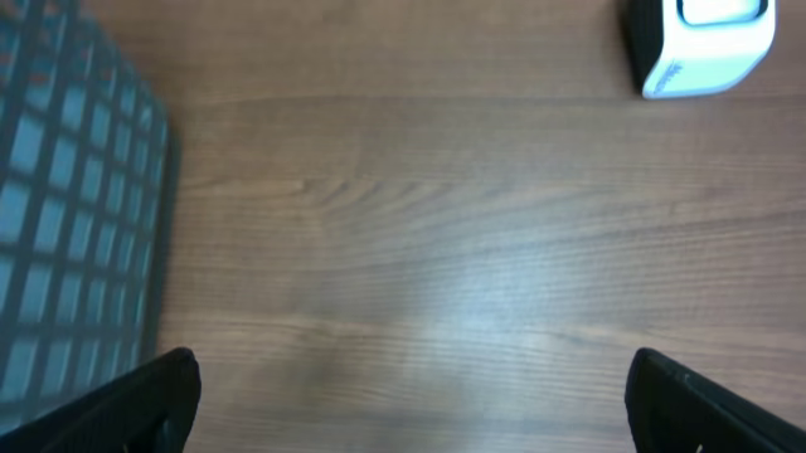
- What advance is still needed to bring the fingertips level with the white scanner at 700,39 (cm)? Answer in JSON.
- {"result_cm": 28.7}
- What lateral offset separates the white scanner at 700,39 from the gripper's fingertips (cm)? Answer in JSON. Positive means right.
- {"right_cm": 23.6}
